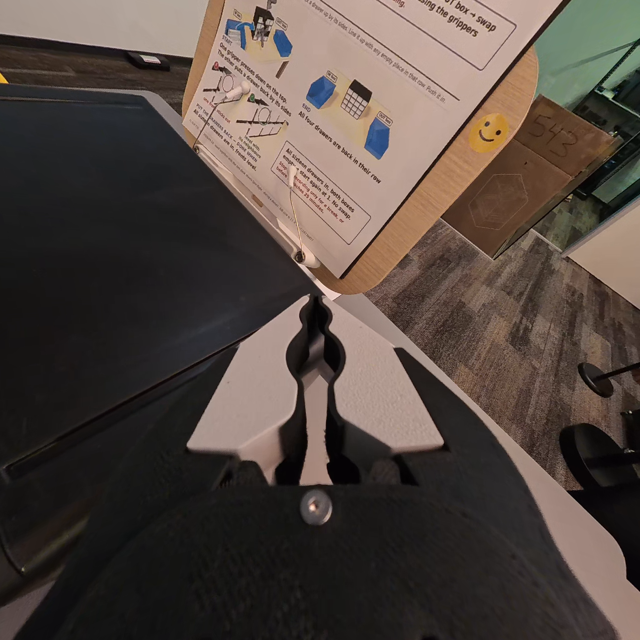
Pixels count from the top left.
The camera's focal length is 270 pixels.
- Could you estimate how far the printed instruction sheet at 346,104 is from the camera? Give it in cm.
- 24.0 cm
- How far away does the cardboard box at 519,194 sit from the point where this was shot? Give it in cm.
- 199.6 cm
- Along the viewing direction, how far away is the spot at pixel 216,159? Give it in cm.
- 31.8 cm
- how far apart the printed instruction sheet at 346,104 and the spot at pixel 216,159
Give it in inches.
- 6.5 in
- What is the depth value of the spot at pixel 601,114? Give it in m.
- 4.350 m
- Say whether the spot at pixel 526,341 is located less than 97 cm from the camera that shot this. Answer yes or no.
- no
